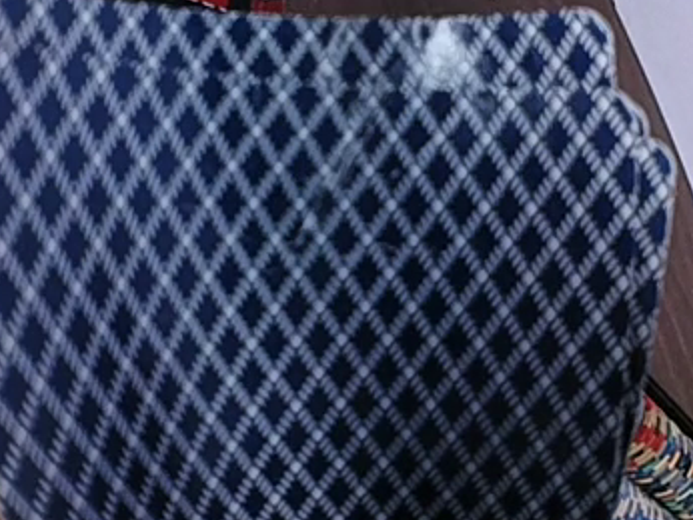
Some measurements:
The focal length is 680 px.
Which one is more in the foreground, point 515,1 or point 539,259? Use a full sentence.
Out of point 515,1 and point 539,259, closest to the camera is point 539,259.

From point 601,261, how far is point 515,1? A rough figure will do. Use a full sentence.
The vector from point 601,261 to point 515,1 has a length of 14 inches.

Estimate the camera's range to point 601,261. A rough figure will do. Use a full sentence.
In this image, the depth of point 601,261 is roughly 2 inches.

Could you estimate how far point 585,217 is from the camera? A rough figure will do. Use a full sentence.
In this image, the depth of point 585,217 is roughly 2 inches.

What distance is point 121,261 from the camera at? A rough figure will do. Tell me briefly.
The depth at point 121,261 is 2 inches.

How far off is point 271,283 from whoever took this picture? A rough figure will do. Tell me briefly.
The range from the camera to point 271,283 is 2 inches.

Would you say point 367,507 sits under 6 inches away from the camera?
yep

